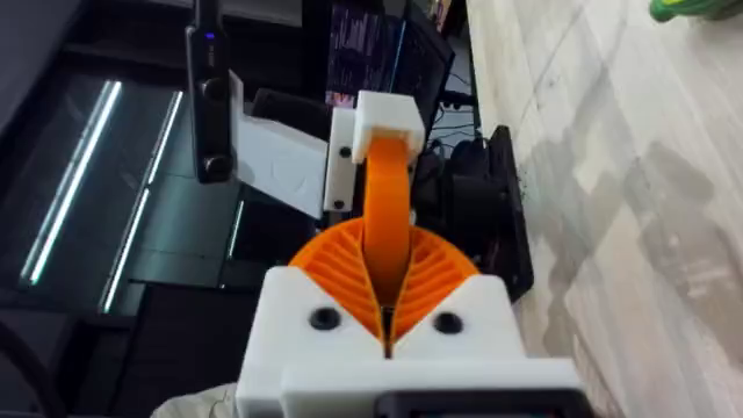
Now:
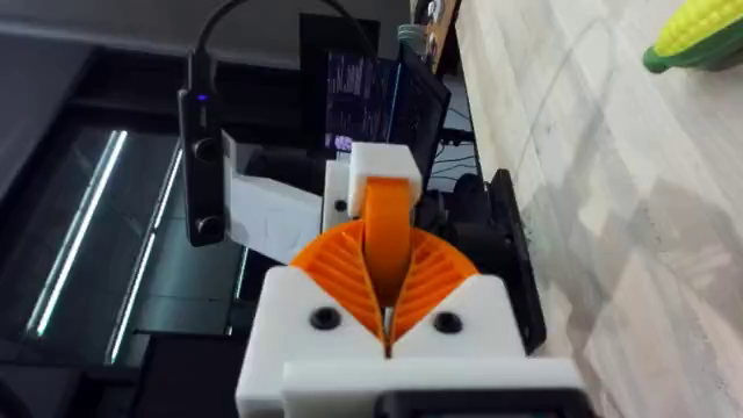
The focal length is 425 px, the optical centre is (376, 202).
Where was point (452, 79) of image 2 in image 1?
[455, 41]
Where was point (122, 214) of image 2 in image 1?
[117, 166]
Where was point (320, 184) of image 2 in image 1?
[327, 129]
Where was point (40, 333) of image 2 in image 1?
[33, 282]
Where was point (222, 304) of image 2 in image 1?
[215, 260]
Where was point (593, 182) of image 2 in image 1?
[591, 137]
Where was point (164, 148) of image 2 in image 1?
[159, 101]
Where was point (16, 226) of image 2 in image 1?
[9, 174]
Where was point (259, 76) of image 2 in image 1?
[258, 30]
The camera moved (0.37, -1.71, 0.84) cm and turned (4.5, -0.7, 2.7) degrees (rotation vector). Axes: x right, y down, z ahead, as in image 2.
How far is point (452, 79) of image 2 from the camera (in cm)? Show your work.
Match in image 1: (455, 41)
Lens distortion: small
Corrected for the turn = (455, 41) rotated by (-4.5, 0.7, -2.7) degrees = (452, 74)
Disparity in y = 74 - 79 = -5 px, too small to triangulate
Depth by eye: about 145.9 cm
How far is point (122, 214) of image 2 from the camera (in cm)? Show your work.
Match in image 1: (117, 166)
Lens distortion: small
Corrected for the turn = (117, 166) rotated by (-4.5, 0.7, -2.7) degrees = (124, 212)
Disparity in x = 124 - 122 = 2 px, too small to triangulate
Depth by eye: about 287.6 cm
